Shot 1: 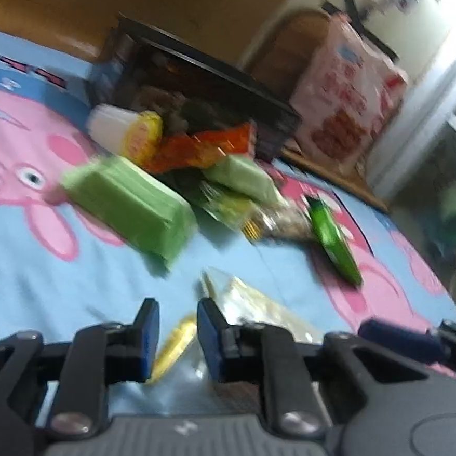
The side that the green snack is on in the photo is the left.
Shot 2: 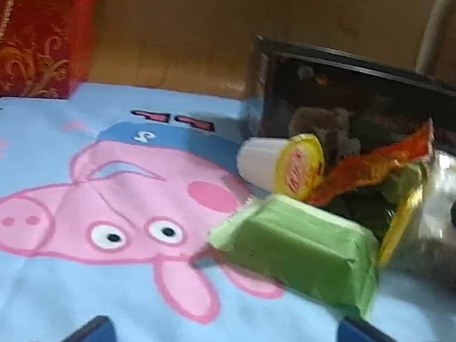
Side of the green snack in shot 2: right.
